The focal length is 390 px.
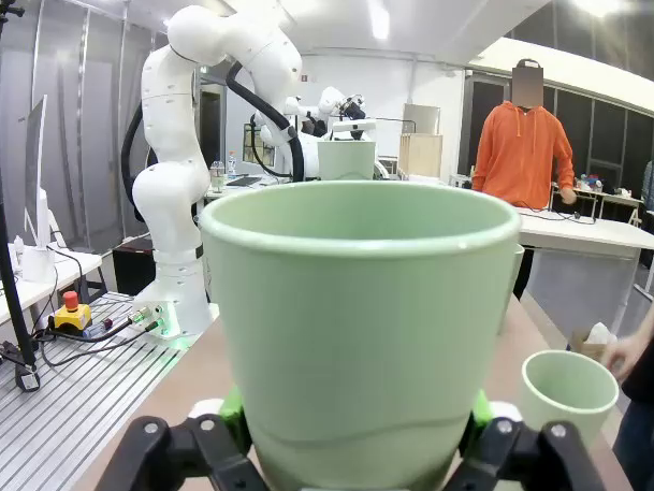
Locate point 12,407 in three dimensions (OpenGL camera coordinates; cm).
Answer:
(-60.2, -30.5, -51.1)

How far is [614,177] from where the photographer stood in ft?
16.750

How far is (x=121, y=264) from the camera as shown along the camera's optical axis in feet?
6.930

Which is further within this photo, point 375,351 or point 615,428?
point 615,428

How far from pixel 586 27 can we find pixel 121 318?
6851mm

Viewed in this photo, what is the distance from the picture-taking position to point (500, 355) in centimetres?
58.4

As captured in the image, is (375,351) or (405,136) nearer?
(375,351)

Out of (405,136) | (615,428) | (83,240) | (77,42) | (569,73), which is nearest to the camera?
(615,428)

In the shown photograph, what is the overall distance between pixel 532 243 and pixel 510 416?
1695 mm

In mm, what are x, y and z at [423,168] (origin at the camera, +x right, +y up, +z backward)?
(585, 471, -2266)

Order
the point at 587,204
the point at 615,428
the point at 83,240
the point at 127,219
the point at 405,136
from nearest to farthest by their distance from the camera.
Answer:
the point at 615,428 → the point at 405,136 → the point at 83,240 → the point at 127,219 → the point at 587,204

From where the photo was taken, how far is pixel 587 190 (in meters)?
5.207

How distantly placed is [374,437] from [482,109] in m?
6.226

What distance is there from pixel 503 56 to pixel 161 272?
5920 mm

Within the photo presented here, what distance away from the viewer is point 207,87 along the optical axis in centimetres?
461.6

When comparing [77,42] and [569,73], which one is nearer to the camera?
[77,42]

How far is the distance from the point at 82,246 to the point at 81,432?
346.1cm

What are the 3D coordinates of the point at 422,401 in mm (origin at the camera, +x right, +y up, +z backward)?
(19, -31, -70)

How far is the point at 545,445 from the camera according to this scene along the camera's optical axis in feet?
0.257

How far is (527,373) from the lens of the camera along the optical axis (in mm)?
284

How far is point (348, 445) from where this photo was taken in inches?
2.92

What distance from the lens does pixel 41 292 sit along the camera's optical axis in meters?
0.773

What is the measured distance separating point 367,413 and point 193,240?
0.820m
